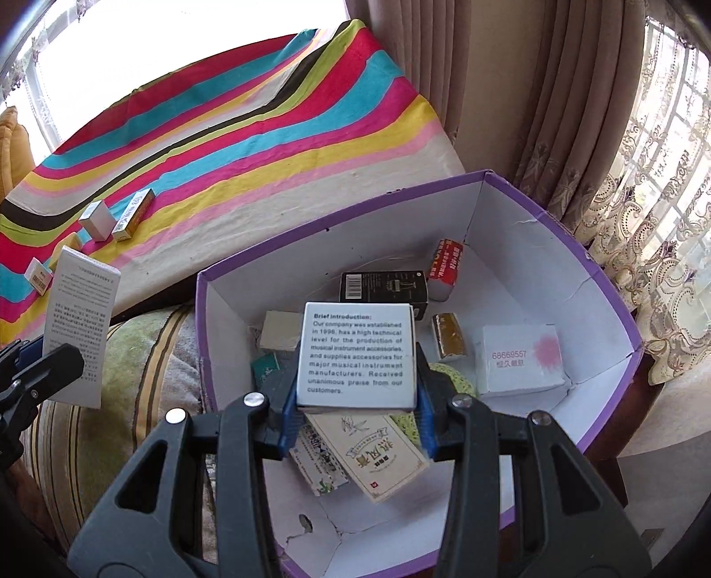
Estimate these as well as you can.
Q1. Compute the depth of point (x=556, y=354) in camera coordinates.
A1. 0.208 m

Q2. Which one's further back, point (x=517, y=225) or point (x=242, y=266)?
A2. point (x=517, y=225)

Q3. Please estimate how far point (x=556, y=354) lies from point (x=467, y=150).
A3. 0.701 m

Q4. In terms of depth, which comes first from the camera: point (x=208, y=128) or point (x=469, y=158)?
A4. point (x=208, y=128)

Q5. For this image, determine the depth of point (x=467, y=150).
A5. 0.722 m

